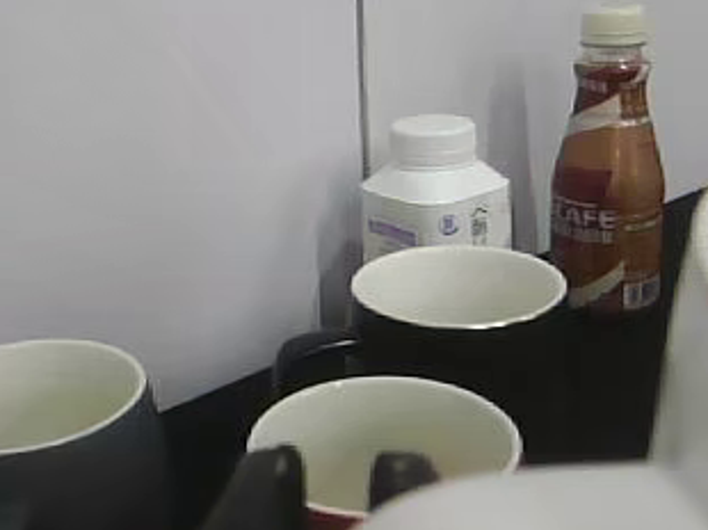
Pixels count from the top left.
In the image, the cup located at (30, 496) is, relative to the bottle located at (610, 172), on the left.
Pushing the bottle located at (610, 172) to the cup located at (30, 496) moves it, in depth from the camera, closer
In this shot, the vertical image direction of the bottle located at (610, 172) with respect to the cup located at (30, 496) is up.
